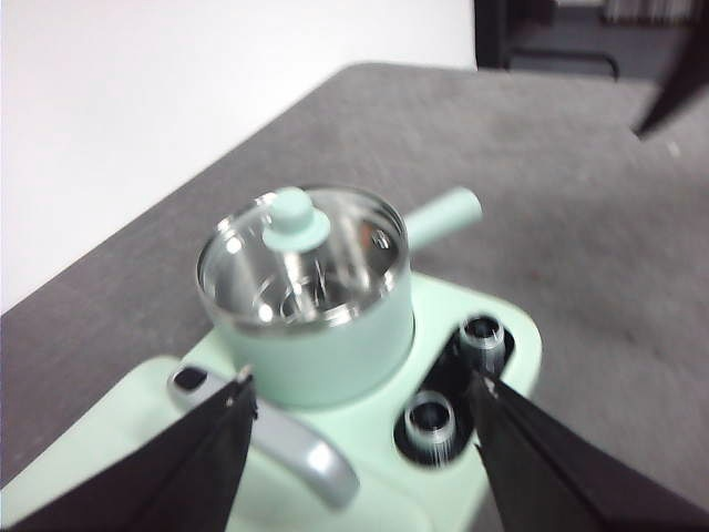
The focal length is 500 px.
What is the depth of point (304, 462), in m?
0.273
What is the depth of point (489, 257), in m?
0.546
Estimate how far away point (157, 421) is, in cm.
35.3
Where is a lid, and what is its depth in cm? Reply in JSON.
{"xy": [308, 255], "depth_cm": 36.8}
